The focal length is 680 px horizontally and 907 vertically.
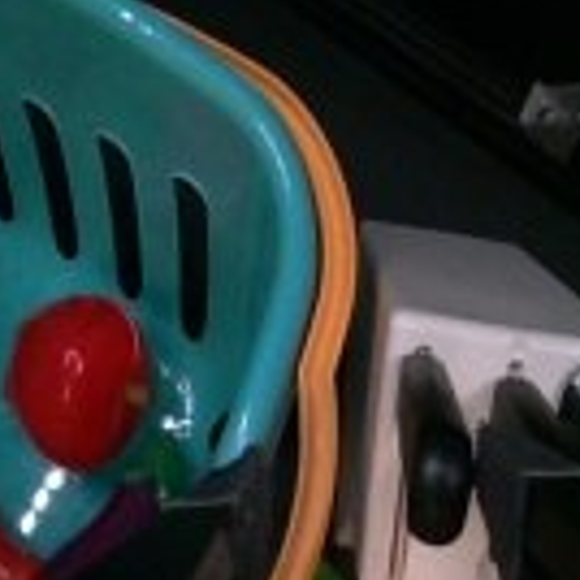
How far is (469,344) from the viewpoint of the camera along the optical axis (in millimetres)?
189

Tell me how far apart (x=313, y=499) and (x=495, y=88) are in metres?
0.23

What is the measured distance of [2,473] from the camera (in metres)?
0.32

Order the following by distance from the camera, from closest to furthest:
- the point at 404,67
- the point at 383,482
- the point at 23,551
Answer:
the point at 383,482 < the point at 23,551 < the point at 404,67

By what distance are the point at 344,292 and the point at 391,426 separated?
0.113 feet

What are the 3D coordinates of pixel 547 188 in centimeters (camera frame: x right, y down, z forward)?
(14.0, -4.1, 36.8)

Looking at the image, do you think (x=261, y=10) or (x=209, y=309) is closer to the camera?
(x=209, y=309)

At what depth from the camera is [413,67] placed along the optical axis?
0.37 m

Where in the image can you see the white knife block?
(486, 413)

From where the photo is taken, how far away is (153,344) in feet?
1.09

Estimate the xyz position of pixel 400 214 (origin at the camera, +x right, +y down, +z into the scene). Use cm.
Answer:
(6.0, -3.0, 37.1)

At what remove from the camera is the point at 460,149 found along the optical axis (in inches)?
15.01

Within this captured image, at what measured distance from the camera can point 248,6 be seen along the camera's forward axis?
0.41 m

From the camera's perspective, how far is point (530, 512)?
0.360 ft

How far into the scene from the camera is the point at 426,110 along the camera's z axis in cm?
38.7

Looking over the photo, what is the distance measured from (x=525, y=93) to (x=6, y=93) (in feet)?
0.82

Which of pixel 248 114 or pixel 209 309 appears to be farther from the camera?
pixel 209 309

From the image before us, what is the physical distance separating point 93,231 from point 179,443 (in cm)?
8.2
